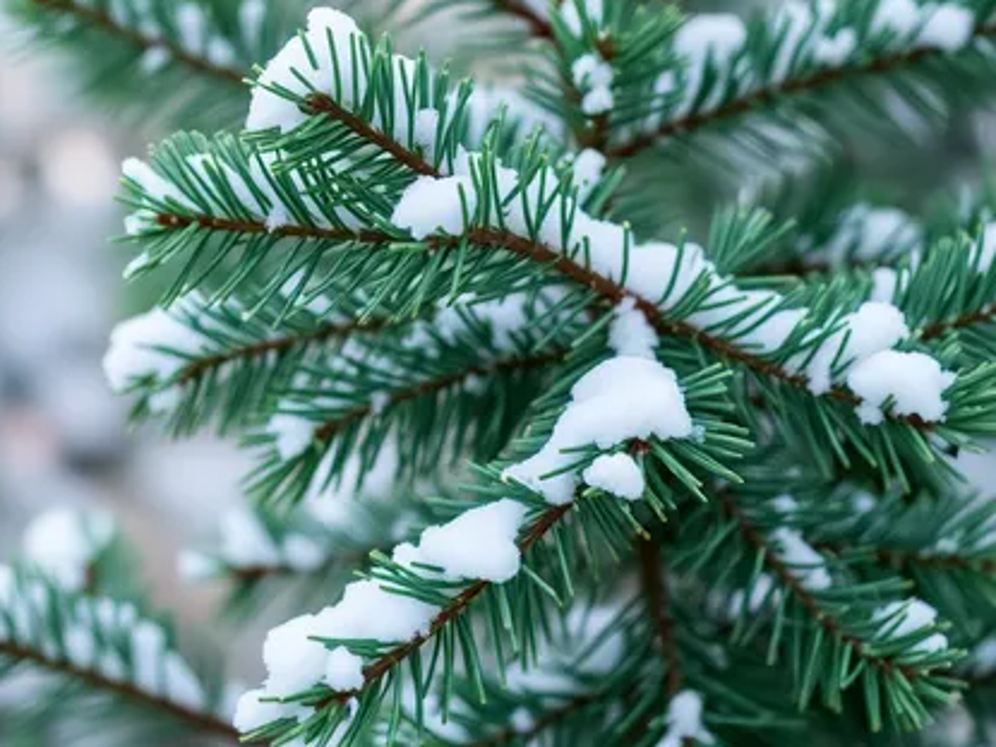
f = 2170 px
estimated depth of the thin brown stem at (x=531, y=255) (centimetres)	67
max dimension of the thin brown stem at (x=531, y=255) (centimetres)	26
